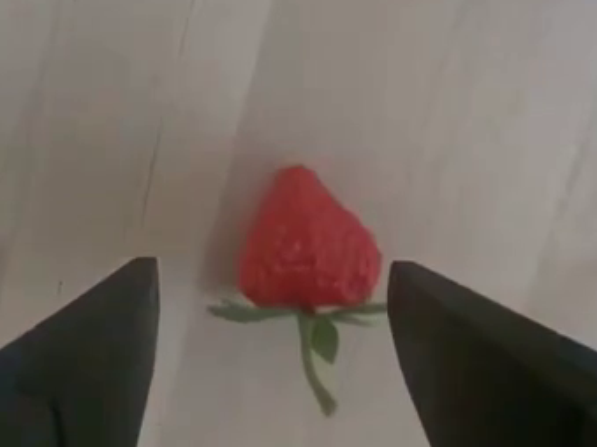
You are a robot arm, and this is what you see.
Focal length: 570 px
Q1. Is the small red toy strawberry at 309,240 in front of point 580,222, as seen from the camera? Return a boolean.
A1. true

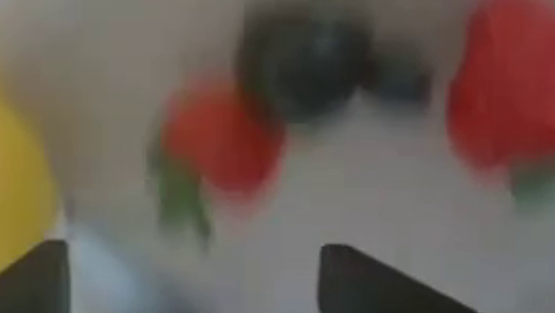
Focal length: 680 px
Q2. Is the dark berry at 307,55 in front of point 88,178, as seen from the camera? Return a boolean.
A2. true

